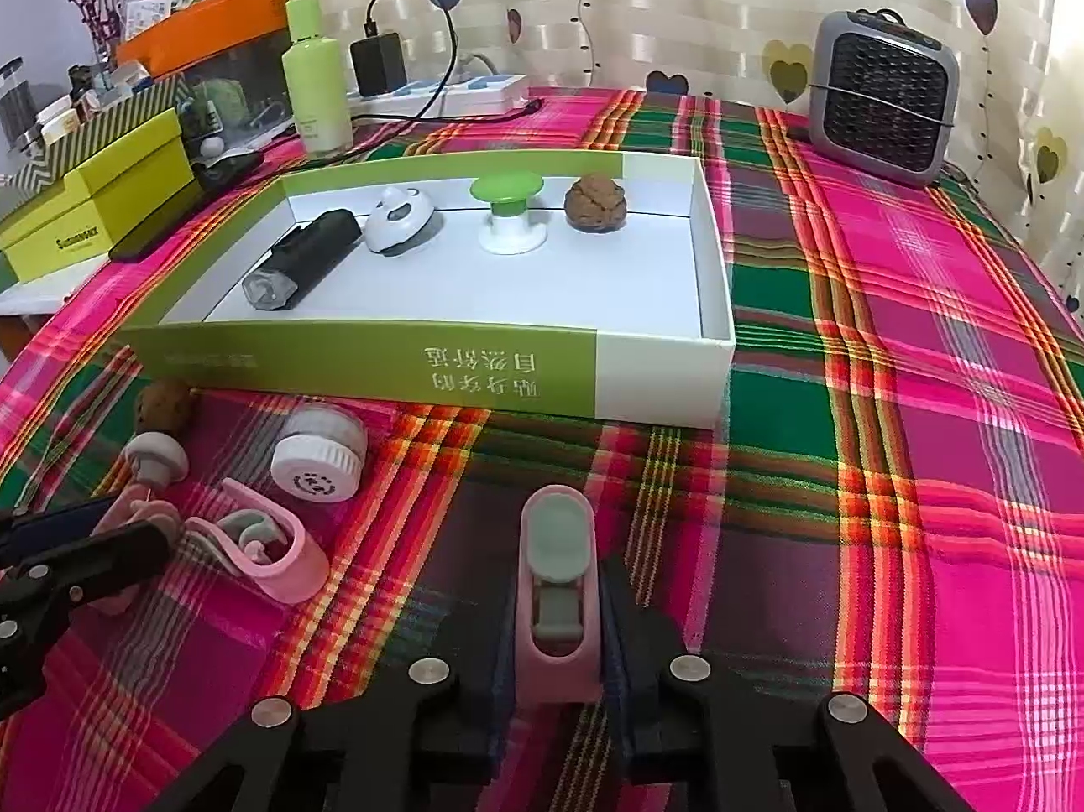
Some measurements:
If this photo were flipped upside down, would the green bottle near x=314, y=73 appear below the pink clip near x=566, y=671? Yes.
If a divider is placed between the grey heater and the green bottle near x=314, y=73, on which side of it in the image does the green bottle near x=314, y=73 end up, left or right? Left.
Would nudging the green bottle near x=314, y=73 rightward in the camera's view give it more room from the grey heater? No.
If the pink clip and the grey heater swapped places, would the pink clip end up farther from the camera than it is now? Yes.
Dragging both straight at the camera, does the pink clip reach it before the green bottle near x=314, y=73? Yes.
